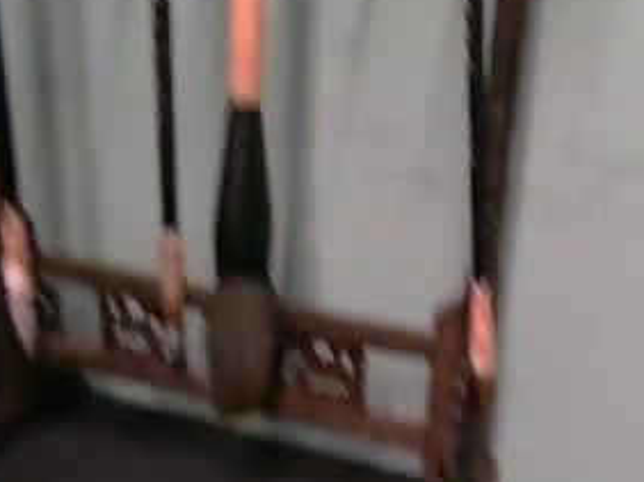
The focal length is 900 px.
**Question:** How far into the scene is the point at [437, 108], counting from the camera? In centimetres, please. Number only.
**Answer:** 41.0

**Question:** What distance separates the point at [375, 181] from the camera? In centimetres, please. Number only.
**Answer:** 43.5

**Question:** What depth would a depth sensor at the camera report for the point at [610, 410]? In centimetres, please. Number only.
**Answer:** 40.5

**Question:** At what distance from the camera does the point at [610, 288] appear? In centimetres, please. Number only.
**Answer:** 39.0

